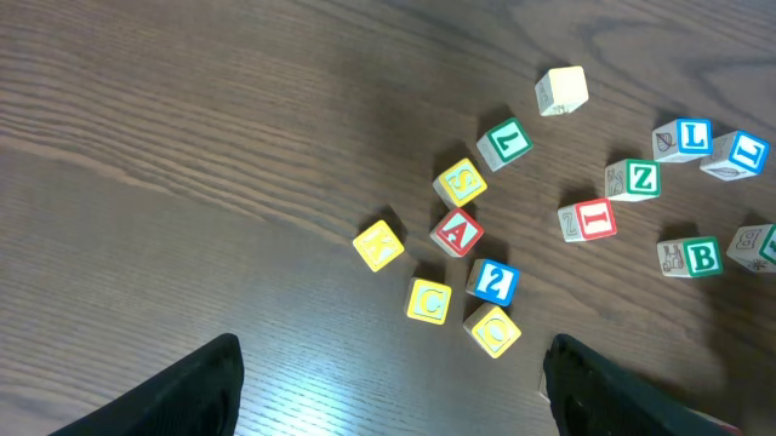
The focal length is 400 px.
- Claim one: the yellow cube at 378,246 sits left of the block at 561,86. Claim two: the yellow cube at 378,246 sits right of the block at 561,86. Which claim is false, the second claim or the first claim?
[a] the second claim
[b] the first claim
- [a] the second claim
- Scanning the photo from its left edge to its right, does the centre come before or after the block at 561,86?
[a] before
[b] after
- [a] before
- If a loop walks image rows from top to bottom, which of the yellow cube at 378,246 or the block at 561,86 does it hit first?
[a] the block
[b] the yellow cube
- [a] the block
